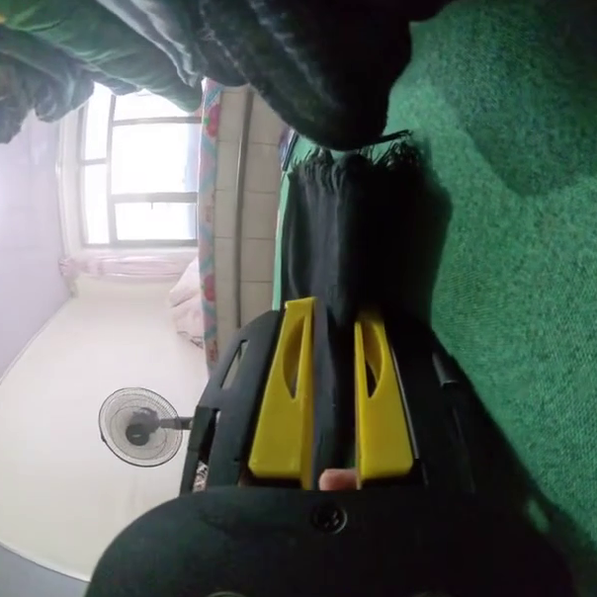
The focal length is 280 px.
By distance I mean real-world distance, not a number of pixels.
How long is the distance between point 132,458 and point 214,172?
5.403 feet

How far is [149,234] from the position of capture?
3249mm

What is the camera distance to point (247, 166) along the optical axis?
125.8cm

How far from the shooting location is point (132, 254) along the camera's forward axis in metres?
3.193

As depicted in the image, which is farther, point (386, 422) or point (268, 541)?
point (386, 422)

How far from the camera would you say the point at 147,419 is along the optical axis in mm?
1457

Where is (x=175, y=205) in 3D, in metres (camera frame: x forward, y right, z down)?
(3.135, -1.498, -1.116)

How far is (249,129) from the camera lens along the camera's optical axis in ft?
3.885

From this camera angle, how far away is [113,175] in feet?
9.441

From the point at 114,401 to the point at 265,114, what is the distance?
1.736m

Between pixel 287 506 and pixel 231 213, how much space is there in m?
1.418

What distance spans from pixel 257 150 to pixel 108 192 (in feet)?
9.333

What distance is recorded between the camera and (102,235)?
10.342ft

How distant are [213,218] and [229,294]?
415 mm

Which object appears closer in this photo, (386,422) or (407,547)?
(407,547)

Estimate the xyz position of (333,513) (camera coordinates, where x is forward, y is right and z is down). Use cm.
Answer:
(4.5, 0.6, 4.2)

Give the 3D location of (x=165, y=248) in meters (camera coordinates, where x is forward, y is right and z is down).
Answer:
(3.326, -1.684, -0.629)

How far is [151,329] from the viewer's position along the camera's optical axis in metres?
2.835

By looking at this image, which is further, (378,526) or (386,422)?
(386,422)

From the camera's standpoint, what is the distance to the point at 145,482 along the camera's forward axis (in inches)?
59.45

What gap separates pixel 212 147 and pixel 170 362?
2036 mm
